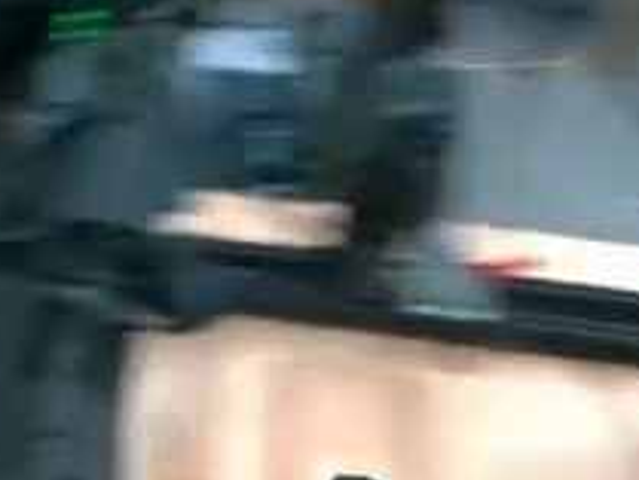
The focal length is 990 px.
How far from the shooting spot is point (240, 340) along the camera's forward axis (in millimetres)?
658

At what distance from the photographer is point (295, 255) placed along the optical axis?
730 mm

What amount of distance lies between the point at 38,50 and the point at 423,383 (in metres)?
0.350

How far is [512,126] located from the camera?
361.3cm

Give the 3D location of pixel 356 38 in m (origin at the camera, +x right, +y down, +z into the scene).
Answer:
(0.018, -0.119, 0.623)

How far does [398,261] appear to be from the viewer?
706 millimetres

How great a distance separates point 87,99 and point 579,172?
10.036 ft

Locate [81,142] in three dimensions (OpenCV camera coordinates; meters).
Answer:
(-0.096, -0.039, 0.396)

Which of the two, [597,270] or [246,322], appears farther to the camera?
[597,270]

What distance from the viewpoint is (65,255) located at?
0.400 meters

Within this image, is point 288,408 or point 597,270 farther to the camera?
point 597,270

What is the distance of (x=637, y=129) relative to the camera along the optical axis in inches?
147.48

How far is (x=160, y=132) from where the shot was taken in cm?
39.7

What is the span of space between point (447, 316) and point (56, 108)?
1.194 ft

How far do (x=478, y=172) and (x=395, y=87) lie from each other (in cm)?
264.3

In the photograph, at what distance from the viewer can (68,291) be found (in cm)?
40.4

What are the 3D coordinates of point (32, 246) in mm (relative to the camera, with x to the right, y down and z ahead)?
(-116, 2, 393)

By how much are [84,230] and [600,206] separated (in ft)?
9.445

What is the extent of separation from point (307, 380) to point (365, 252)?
104 mm

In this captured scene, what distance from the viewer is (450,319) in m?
0.695

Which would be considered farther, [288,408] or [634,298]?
[634,298]
